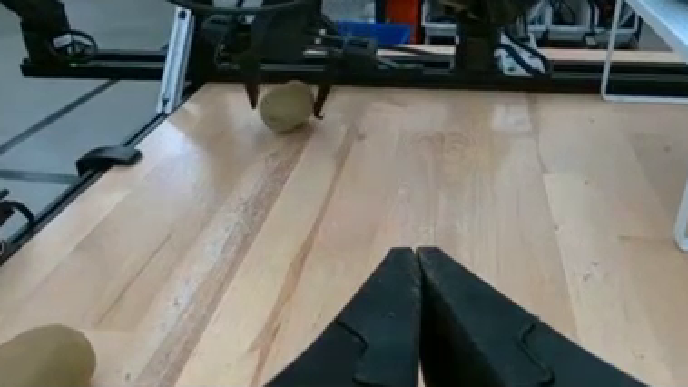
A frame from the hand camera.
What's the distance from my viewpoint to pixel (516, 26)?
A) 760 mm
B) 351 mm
A
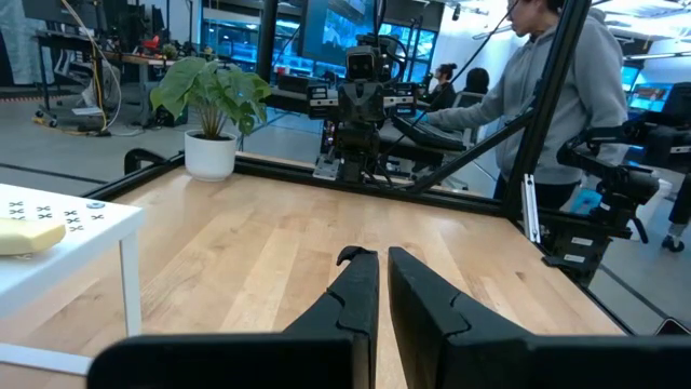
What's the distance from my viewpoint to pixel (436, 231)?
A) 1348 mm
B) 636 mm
B
